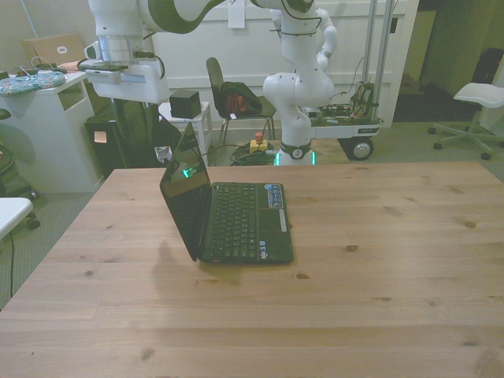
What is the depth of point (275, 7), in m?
0.862
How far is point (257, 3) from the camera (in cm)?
89.0
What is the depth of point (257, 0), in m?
0.876
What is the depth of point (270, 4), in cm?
85.3
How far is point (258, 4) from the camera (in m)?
0.893
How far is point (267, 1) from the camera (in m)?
0.851
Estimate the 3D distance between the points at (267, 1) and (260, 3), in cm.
4.2
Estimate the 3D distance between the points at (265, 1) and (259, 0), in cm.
2.6
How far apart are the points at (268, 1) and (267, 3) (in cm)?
0.9
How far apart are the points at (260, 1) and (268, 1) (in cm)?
3.7
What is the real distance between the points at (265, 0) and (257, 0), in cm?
3.6
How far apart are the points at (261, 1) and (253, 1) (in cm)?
3.1
